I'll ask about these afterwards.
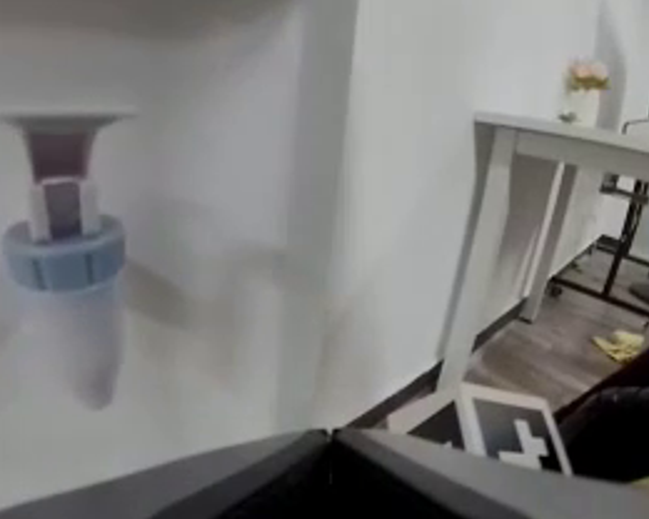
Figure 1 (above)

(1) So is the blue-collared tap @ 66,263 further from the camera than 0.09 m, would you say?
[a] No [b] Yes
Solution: a
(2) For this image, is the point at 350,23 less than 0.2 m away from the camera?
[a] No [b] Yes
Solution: b
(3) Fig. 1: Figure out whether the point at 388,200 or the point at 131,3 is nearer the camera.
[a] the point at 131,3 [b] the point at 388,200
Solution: a
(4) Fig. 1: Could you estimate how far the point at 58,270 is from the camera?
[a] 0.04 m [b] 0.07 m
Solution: b
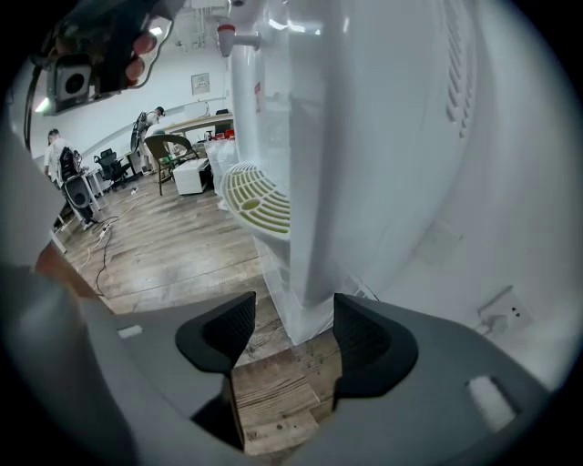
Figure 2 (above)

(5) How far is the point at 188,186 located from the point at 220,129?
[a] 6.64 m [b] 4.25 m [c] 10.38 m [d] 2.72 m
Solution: d
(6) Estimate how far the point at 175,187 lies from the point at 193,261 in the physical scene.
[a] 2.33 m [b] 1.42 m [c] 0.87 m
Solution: b
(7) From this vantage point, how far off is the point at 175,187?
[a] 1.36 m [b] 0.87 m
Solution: a
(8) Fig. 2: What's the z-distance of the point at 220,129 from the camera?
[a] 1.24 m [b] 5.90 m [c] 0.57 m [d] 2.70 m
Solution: d
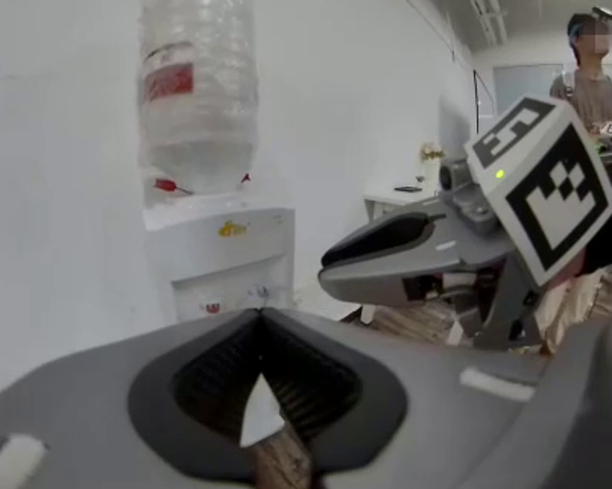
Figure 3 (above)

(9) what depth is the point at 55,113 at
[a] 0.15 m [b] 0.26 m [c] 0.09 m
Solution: b
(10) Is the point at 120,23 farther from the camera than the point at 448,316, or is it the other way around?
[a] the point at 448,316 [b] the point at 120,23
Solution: a
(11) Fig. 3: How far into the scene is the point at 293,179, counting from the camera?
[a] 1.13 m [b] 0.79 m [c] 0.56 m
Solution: b
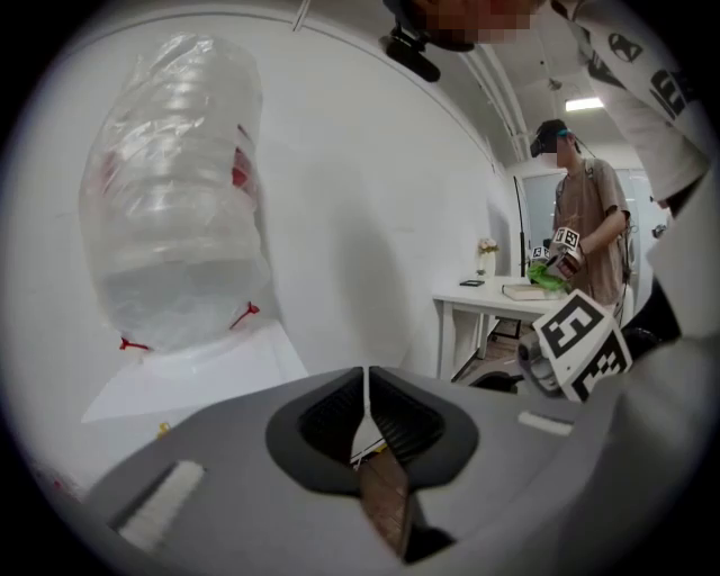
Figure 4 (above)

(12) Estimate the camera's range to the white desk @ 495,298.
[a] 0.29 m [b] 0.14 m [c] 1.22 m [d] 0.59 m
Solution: d
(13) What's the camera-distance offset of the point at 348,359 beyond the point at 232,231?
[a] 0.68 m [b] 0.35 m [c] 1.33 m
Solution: b
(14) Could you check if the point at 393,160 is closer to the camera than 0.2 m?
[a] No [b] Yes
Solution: a
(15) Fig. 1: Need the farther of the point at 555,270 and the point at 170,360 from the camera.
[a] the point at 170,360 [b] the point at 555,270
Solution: b
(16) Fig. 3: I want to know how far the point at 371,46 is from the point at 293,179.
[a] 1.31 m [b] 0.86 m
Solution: b
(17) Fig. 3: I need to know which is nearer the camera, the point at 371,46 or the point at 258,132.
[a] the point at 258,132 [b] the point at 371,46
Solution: a
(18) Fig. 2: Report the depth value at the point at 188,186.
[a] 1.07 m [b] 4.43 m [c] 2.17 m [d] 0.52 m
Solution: a
